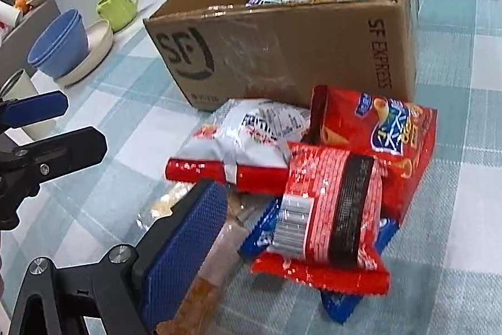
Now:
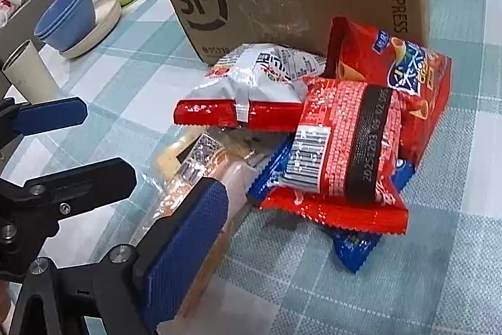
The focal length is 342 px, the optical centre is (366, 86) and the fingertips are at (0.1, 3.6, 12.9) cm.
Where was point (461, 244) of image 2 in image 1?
[443, 297]
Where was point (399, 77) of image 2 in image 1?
[383, 138]
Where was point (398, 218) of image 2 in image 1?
[381, 281]
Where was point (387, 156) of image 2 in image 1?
[368, 226]
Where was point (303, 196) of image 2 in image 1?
[290, 261]
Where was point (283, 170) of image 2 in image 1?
[271, 231]
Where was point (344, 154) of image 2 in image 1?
[327, 225]
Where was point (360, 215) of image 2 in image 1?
[344, 278]
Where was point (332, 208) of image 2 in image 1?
[318, 271]
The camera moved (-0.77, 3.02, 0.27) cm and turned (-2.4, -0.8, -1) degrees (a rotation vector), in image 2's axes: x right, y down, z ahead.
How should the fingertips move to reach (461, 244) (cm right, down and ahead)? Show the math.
Match in image 1: (443, 297)
Lens distortion: too large to triangulate
Depth ≈ 17.8 cm
Right of the camera ≈ 5.5 cm
Down from the camera ≈ 9.1 cm
Offset = (right, down, depth) − fingertips = (5.5, 9.1, 17.8) − (0.1, 3.6, 12.9) = (5.4, 5.5, 4.9) cm
If I closed now, would that point be between the fingertips? no
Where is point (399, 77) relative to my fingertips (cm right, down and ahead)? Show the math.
Match in image 1: (383, 138)
Lens distortion: small
With the camera's turn undone = (383, 138) rotated by (2.4, 0.8, 1) degrees = (387, 124)
Parallax in y = 124 − 77 = 47 px
Pixels from centre = 124 − 86 = 38 px
Depth = (focal length × move down − pixels from centre × move ahead) / parallax = (342 × 3.02 − 38 × 0.27) / 47 = (1032.84 − 10.26) / 47 = 1022.58 / 47 = 21.8 cm
Right of the camera = (x − centre x) × depth / focal length = (399 − 366) × 21.8 / 342 = 2.1 cm
Down from the camera = (y − centre y) × depth / focal length = (77 − 86) × 21.8 / 342 = -0.6 cm
Offset = (right, down, depth) − fingertips = (2.1, -0.6, 21.8) − (0.1, 3.6, 12.9) = (2.0, -4.2, 8.9) cm
If I closed now, would that point be between the fingertips? no
